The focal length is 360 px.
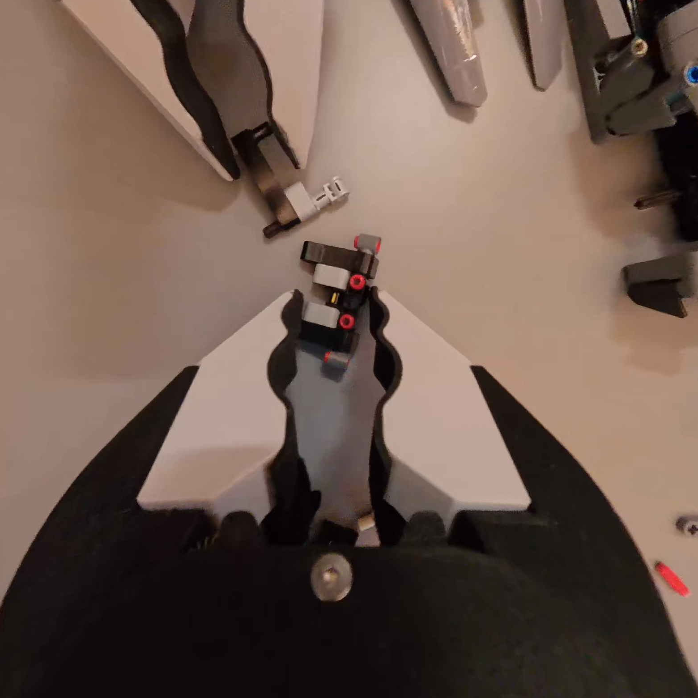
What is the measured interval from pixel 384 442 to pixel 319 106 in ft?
0.47

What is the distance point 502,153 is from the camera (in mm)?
150

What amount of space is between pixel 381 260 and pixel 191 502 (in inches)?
4.69

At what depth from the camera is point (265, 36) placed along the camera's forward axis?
93 millimetres

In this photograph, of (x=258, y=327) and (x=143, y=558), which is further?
(x=258, y=327)

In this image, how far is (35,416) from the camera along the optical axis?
0.514 feet

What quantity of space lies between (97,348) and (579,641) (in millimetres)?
179

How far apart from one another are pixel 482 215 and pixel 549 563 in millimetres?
133

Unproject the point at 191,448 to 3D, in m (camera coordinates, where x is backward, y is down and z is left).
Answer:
(-0.072, 0.019, 0.032)

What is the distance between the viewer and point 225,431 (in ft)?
0.25

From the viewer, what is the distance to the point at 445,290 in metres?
0.16

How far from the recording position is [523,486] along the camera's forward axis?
0.225ft

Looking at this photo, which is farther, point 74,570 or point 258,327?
point 258,327

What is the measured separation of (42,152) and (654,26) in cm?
25.1

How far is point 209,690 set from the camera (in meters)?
0.04

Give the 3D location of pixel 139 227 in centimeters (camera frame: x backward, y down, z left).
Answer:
(-14.9, -5.3, 9.1)

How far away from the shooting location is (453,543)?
2.70 inches

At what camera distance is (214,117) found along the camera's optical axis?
120 millimetres

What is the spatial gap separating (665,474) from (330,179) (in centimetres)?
19.4

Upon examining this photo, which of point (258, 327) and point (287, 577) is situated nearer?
point (287, 577)

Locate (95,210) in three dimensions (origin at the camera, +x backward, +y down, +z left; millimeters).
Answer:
(-147, -60, 110)
